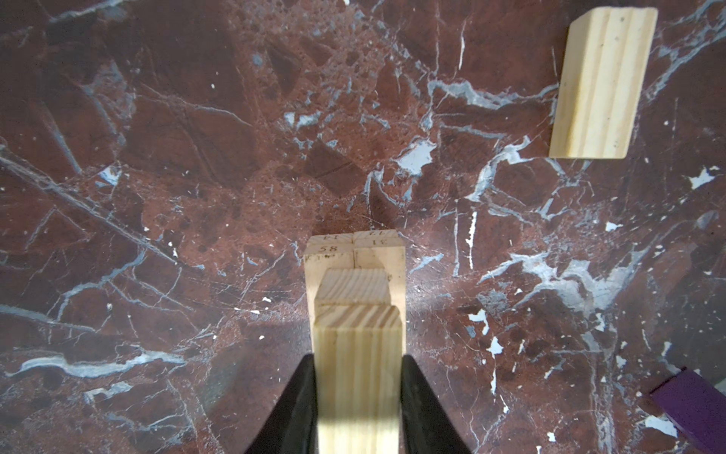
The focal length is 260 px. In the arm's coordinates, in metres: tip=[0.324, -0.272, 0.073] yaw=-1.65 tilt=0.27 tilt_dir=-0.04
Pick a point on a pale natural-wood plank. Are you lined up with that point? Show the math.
Pale natural-wood plank: pixel (357, 373)
Going straight down, the gripper lands at: (359, 373)
Error right in the picture: about 0.000 m
Error up in the picture: about 0.011 m
Picture right, in the arm's axes = (cos(yaw), sin(yaw)) = (cos(-1.65), sin(-1.65)) = (-0.079, -0.997)
Picture up, in the arm's axes = (-sin(yaw), cos(yaw)) = (0.997, -0.079)
Move = error right * picture right + error up * picture up = 0.000 * (-0.079, -0.997) + 0.011 * (0.997, -0.079) = (0.011, -0.001) m
New position = tip + move = (0.324, -0.272) + (0.011, -0.001) = (0.335, -0.273) m
Distance to move = sqrt(0.011^2 + (-0.001)^2) = 0.011 m
Lined up (within 0.02 m)? 0.011 < 0.02, so yes
